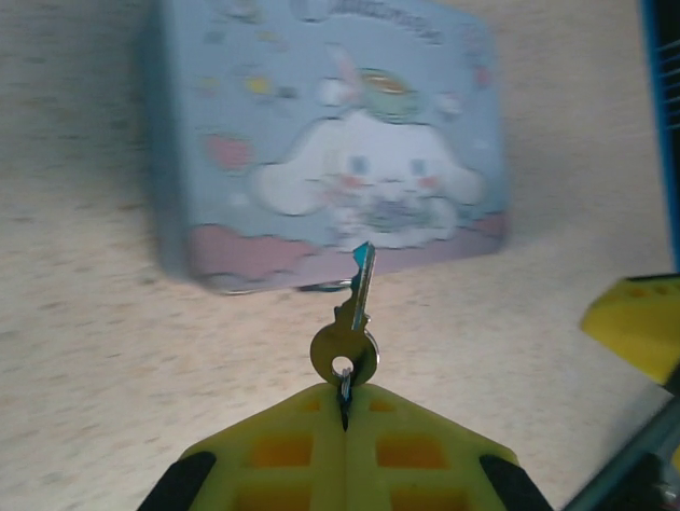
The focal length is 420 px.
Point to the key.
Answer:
(357, 320)

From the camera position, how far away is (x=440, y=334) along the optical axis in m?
0.304

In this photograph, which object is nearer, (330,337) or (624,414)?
(330,337)

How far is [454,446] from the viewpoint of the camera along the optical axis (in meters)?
0.065

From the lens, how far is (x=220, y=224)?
142 mm

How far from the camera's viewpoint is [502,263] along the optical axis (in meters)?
0.349

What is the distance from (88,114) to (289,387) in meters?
0.168

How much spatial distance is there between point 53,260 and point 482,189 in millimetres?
205

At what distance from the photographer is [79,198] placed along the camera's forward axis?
0.183 metres

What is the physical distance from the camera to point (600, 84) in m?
0.468

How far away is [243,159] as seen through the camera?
147mm

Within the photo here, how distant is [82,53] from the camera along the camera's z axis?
18.6 cm

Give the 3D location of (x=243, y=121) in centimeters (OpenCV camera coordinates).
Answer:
(-3.4, -4.7, 14.8)

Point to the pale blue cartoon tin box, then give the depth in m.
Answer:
(329, 136), 0.168 m

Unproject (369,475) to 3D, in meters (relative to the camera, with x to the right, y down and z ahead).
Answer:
(0.004, 0.030, 0.057)

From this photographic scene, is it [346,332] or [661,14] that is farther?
[661,14]

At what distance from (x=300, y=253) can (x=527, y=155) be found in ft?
0.989

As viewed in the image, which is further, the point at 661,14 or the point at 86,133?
the point at 661,14

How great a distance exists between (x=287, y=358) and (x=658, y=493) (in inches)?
19.45
